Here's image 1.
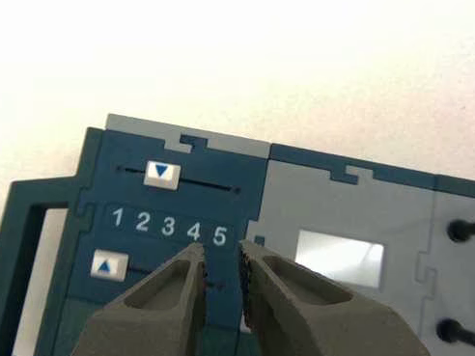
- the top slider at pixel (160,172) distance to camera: 23.9 cm
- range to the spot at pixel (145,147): 24.4 cm
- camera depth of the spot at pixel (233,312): 23.3 cm
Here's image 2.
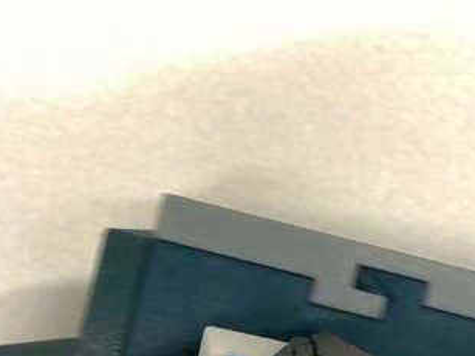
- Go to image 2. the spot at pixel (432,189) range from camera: 23.4 cm
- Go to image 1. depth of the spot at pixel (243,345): 23.0 cm
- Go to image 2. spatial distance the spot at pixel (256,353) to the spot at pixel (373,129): 11.5 cm
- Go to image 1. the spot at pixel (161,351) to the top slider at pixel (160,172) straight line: 17.4 cm
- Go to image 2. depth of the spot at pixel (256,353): 14.5 cm
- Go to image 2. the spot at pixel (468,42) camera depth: 23.8 cm
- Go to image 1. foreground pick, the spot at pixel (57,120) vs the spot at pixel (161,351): The spot at pixel (161,351)
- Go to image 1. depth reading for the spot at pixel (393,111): 35.7 cm
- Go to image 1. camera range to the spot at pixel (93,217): 23.4 cm
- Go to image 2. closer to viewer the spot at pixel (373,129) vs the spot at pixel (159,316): The spot at pixel (159,316)
